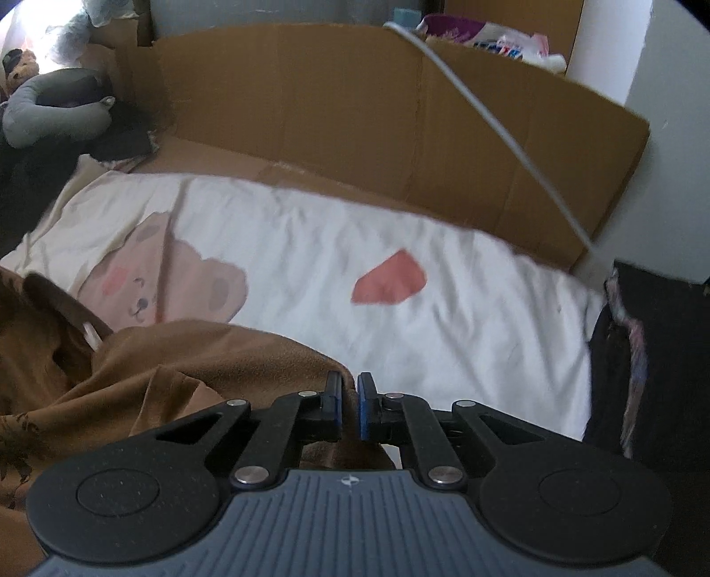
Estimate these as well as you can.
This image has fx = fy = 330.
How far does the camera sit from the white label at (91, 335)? 19.8 centimeters or so.
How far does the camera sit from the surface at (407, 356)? 26.6 centimeters or so.
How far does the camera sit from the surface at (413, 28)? 33.4 centimeters or so.
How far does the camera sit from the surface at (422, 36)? 25.3 centimeters or so.
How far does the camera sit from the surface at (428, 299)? 30.0 centimeters or so.
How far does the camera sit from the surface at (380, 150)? 37.5 centimeters or so.
